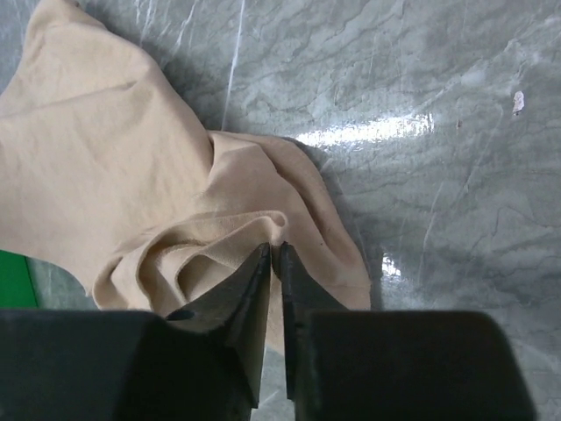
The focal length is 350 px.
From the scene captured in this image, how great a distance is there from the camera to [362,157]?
0.556 feet

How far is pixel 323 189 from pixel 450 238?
6.3cm

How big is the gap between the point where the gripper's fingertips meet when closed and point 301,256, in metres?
0.015

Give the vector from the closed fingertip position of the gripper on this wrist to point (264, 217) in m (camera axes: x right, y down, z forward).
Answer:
(-0.005, -0.015, 0.006)

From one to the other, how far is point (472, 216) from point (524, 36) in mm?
70

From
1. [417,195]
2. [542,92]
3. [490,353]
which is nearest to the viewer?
[490,353]

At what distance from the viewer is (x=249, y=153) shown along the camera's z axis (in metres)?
0.168

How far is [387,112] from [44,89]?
32.7cm

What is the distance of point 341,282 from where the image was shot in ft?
0.539

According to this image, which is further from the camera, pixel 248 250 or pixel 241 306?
pixel 248 250

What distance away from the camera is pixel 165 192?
22.9 cm

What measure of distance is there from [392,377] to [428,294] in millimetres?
142

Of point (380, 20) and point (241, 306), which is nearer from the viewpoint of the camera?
point (241, 306)

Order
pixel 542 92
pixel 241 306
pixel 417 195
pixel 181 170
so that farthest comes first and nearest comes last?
pixel 181 170
pixel 417 195
pixel 542 92
pixel 241 306

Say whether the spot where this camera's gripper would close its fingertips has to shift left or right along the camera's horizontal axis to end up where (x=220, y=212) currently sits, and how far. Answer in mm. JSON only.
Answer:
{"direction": "left", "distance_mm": 26}

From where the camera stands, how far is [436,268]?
155mm

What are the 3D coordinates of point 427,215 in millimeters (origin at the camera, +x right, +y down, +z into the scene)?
(62, 3, 154)

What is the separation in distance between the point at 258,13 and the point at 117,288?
18.8 cm

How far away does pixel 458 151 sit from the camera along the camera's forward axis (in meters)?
0.143

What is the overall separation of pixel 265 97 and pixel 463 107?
107 mm

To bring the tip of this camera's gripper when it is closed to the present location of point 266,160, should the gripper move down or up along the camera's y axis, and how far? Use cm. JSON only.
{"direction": "up", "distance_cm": 4.2}

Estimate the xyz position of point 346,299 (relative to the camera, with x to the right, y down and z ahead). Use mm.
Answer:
(28, 43, 165)

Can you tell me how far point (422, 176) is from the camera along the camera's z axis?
15.3cm

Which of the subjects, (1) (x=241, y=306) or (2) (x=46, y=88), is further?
(2) (x=46, y=88)

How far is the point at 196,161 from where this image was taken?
0.200 meters

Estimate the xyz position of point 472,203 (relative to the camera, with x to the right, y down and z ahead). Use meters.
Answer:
(0.077, -0.002, 0.143)

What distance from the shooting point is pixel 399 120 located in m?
0.156
